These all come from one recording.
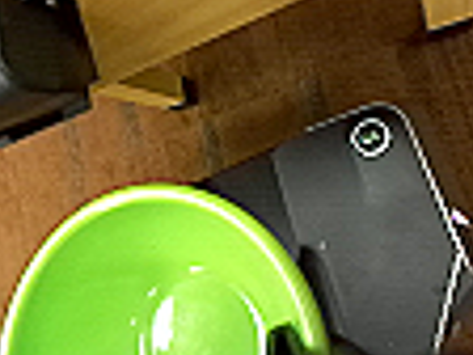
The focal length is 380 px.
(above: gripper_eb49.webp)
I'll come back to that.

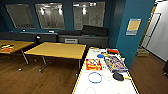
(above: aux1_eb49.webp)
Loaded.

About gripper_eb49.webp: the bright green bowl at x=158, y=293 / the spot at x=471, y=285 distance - 473 mm
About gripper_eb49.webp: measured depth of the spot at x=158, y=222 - 166 mm
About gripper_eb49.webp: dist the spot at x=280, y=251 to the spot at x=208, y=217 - 33 mm
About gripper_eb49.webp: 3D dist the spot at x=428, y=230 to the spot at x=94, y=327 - 476 mm
